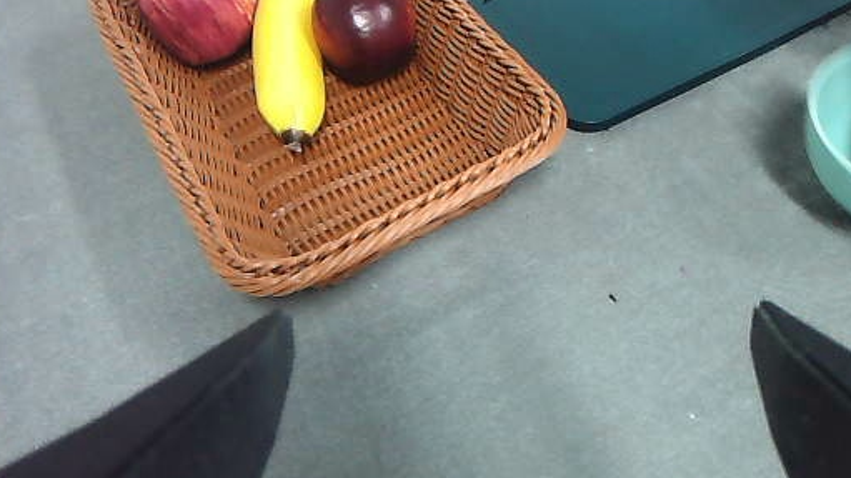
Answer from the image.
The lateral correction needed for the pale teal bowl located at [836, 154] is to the right.
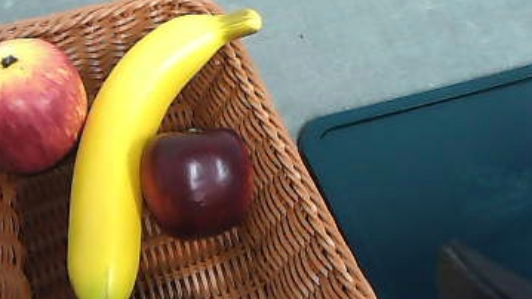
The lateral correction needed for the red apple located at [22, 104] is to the left.
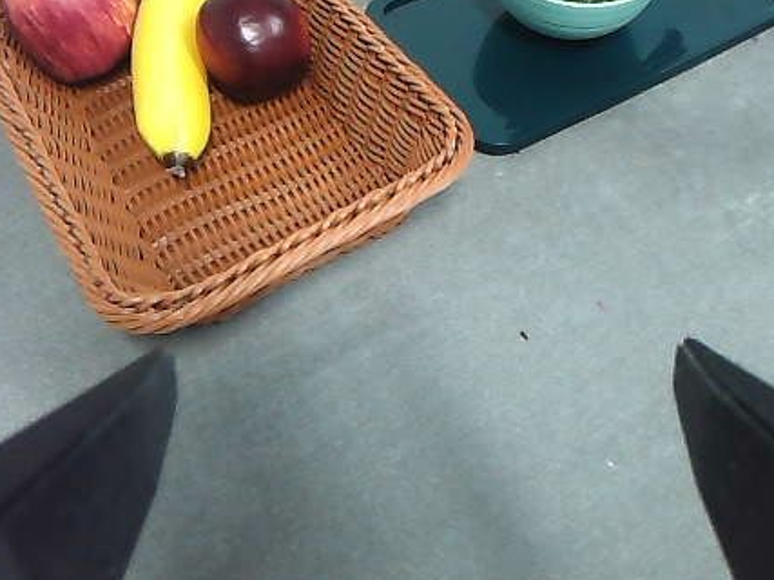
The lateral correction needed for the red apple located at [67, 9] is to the left.
